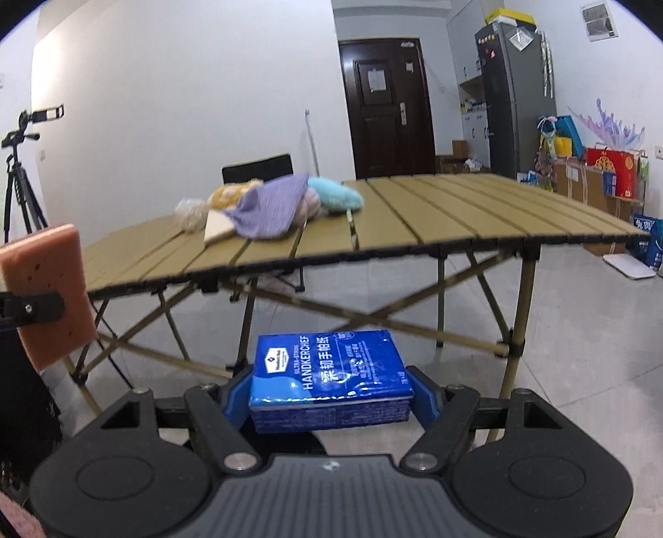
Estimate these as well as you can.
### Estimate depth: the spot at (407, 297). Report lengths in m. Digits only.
0.369

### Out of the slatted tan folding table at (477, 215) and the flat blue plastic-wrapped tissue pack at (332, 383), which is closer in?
flat blue plastic-wrapped tissue pack

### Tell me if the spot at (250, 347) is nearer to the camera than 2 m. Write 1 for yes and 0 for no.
1

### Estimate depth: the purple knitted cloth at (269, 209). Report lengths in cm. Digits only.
33.2

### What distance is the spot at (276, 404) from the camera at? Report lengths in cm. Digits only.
11.1

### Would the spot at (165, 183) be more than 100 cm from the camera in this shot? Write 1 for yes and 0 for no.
1

